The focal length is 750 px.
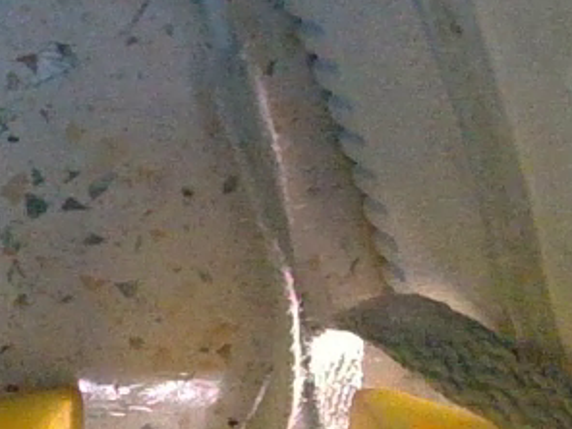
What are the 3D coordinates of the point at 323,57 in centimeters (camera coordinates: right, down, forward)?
(0.4, -1.8, 8.7)

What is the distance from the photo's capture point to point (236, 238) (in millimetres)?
93

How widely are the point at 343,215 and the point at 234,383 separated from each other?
0.026 meters

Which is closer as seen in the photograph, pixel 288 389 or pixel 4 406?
pixel 4 406

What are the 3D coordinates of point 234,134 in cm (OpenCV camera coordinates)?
(-0.6, -0.9, 8.8)

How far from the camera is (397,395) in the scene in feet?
0.288

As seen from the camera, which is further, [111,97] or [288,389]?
[288,389]

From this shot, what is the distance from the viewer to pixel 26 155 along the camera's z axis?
0.258 feet

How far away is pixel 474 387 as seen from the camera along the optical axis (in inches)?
3.38

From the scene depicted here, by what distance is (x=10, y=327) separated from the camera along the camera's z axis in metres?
0.085

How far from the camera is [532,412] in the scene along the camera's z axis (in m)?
0.081

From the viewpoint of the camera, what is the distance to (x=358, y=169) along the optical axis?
0.095m

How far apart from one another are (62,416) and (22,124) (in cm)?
3.2

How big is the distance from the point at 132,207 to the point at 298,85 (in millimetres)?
24

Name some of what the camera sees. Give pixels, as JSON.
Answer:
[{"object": "lace", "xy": [497, 379]}]

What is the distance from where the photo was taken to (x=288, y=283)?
0.099 m

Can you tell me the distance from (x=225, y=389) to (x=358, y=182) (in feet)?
0.106
